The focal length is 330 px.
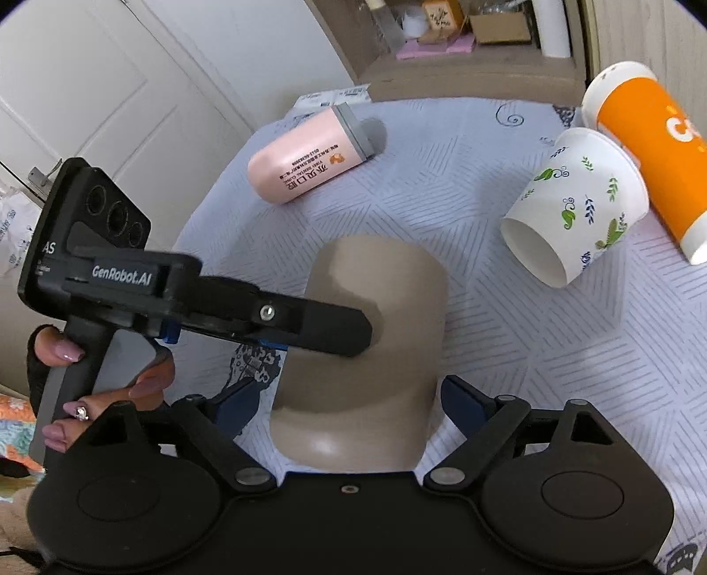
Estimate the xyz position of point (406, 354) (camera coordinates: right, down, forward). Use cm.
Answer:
(2.1, 1.8, 12.2)

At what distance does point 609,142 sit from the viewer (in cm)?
12.2

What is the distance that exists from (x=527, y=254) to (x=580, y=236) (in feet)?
0.136

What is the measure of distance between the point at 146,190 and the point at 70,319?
1.179 metres

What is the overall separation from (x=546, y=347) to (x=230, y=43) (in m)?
1.404

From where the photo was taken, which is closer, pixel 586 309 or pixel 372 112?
pixel 586 309

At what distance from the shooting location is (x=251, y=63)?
99.6cm

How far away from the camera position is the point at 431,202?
241 mm

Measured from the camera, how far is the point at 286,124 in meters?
0.419

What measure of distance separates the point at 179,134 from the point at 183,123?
0.052m

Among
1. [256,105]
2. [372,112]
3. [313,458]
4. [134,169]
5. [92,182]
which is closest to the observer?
[313,458]

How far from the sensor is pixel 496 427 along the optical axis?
74mm

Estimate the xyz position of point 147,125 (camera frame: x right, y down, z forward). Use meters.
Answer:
(-0.772, -0.692, 0.937)

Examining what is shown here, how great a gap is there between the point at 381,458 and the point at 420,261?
0.081 m

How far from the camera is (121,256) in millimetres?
92

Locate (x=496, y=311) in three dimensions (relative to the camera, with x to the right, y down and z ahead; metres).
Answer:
(0.087, 0.002, 0.182)

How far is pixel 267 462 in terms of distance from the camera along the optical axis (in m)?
0.198

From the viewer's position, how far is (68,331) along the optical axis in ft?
0.427

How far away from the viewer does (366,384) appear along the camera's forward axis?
4.56 inches

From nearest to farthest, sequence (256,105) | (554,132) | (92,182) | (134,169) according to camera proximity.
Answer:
(92,182)
(554,132)
(134,169)
(256,105)

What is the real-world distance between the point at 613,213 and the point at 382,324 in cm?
13.9

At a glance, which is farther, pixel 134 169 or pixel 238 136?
pixel 238 136

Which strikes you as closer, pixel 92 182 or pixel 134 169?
pixel 92 182
